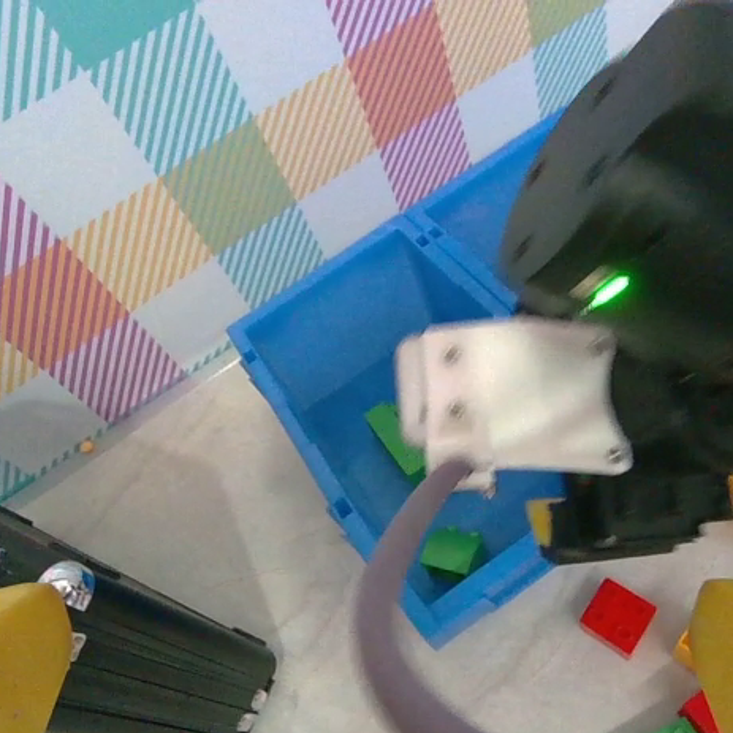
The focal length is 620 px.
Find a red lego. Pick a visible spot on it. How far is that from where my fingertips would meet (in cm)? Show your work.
Where the fingertips would meet: pixel (377, 617), depth ≈ 9.3 cm
Red lego: pixel (619, 616), depth ≈ 35.2 cm
Forward = object depth - fingertip depth = 35.2 - 9.3 = 25.9 cm
Right of the fingertips ≈ 14.0 cm
Down from the fingertips ≈ 9.8 cm
Total distance = √(forward² + right² + down²) = √(25.9² + 14.0² + 9.8²) = 31.0 cm
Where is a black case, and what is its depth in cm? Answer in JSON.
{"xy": [168, 679], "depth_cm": 30.0}
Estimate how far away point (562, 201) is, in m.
0.139
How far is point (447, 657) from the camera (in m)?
0.384
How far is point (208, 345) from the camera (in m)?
0.599
